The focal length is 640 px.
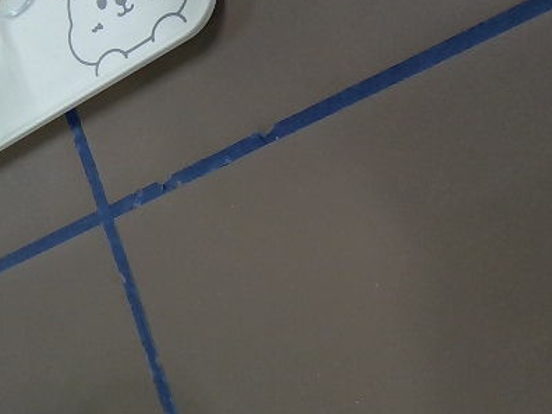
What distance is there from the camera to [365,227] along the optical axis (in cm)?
36.9

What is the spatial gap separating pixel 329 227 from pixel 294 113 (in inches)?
2.81

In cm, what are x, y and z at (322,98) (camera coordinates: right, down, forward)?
(2.7, -6.4, 37.5)

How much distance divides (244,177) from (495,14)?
174mm

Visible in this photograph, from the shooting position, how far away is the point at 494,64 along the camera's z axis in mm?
333

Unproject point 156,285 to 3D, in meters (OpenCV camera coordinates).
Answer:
(-0.078, 0.051, 0.433)

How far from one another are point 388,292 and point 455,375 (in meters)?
0.06

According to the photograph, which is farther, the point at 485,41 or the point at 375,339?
the point at 375,339

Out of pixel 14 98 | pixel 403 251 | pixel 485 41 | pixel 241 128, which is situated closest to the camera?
pixel 485 41

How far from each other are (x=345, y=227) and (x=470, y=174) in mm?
78

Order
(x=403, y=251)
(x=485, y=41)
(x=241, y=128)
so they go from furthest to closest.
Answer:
(x=241, y=128) → (x=403, y=251) → (x=485, y=41)

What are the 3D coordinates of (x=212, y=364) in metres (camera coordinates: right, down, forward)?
(-0.040, 0.099, 0.418)

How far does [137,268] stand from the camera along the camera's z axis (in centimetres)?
43.8

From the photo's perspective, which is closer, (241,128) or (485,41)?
(485,41)

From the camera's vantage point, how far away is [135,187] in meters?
0.43

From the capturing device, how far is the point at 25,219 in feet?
1.57

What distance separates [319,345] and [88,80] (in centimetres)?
23.5

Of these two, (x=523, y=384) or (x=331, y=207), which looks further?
(x=331, y=207)

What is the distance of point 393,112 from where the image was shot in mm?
358

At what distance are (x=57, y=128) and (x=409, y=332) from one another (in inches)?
10.97

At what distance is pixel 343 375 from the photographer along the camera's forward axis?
380 millimetres

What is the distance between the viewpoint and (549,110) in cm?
32.3

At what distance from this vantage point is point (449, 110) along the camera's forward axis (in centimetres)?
34.4
